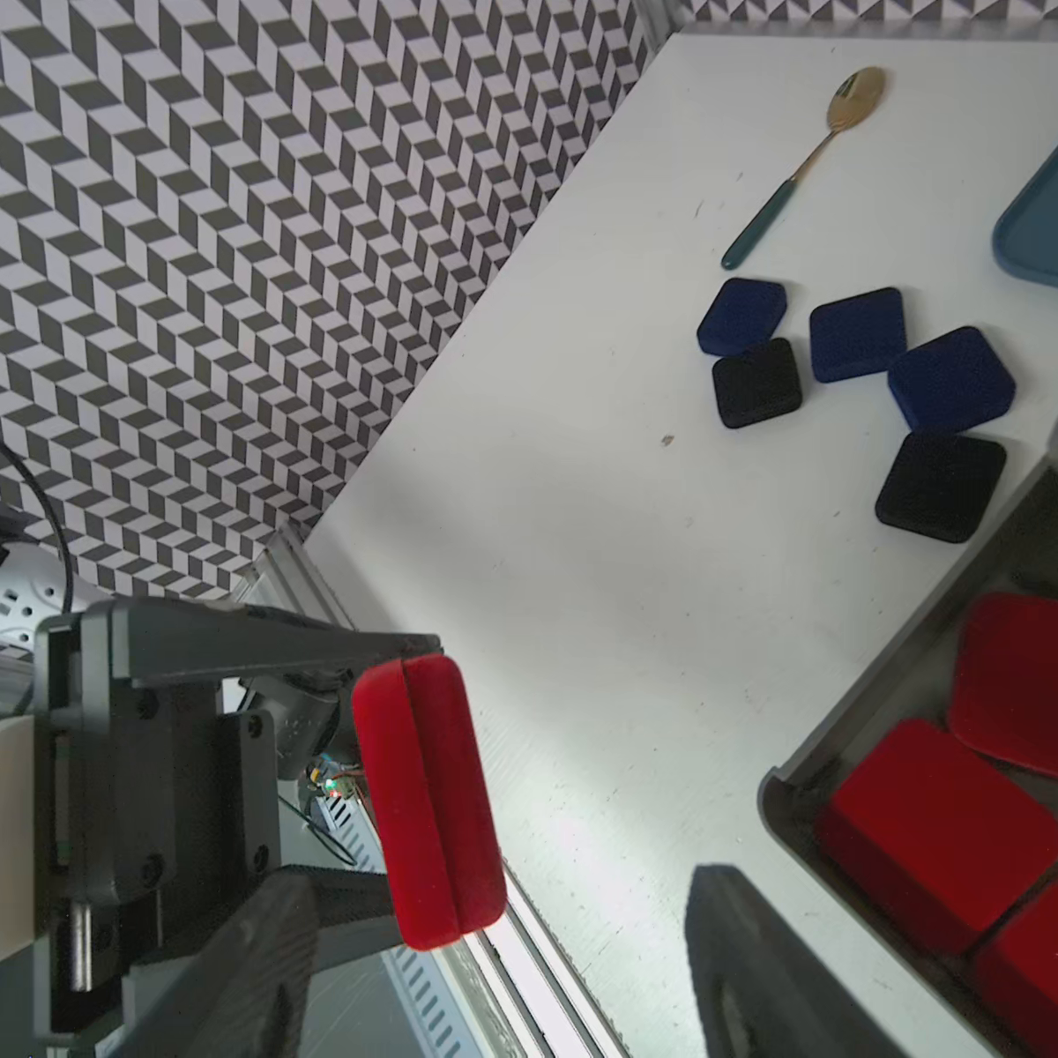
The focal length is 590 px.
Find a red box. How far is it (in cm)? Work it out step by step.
Location: (932, 831)
Edge pixels: (873, 900), (996, 772)
Size in pixels = √((996 − 873)² + (900 − 772)²) = 178 px
Physical size ≈ 5.7 cm
Depth = focal length × physical size ÷ size in pixels = 590 × 5.7 ÷ 178 = 18.9 cm
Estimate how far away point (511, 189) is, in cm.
66.2
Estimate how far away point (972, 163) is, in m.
0.432
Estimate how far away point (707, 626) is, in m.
0.424
